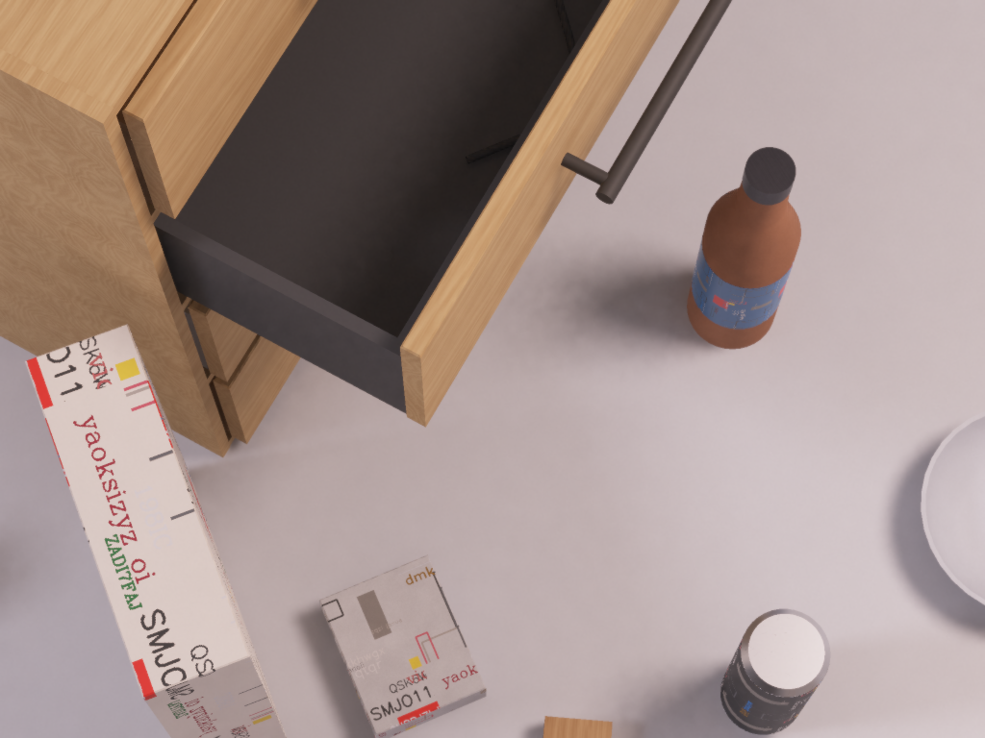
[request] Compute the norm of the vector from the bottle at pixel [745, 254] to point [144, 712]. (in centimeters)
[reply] 48
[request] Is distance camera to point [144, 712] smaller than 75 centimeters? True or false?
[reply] false
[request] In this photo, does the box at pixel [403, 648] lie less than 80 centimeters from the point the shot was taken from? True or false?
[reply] false
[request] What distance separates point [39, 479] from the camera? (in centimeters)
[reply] 156
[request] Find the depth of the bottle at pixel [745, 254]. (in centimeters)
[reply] 145
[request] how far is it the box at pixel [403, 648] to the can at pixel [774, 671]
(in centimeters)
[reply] 25
